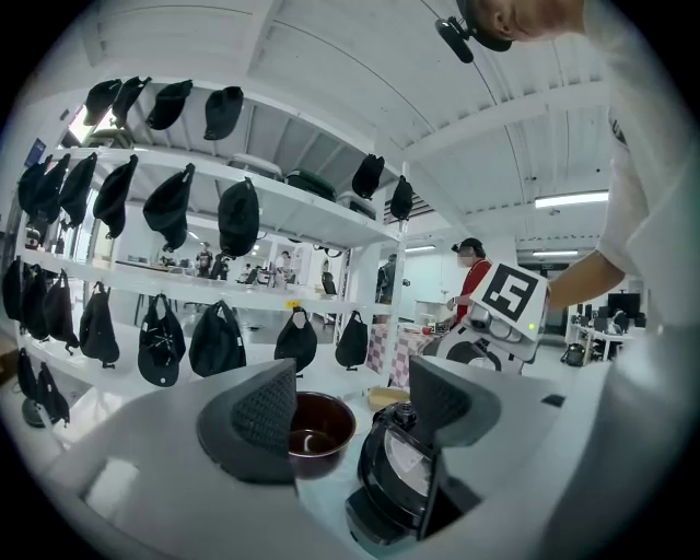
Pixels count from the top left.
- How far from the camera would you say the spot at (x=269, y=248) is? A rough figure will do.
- Its depth is about 524 centimetres.
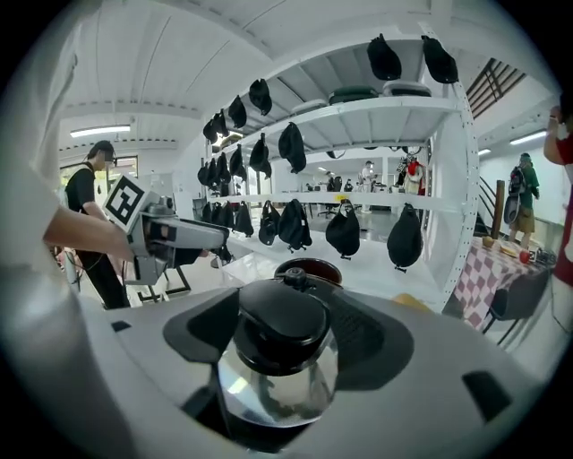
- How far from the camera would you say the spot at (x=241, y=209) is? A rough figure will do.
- Its depth is about 95 centimetres.
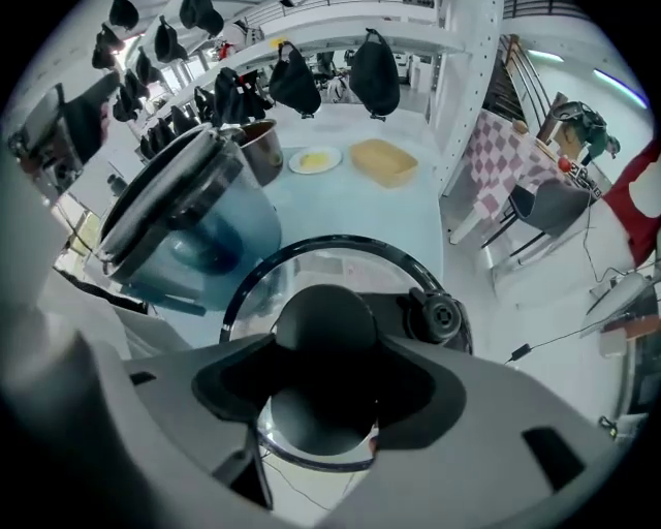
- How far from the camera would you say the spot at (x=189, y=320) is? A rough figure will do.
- Its depth is about 25 centimetres.
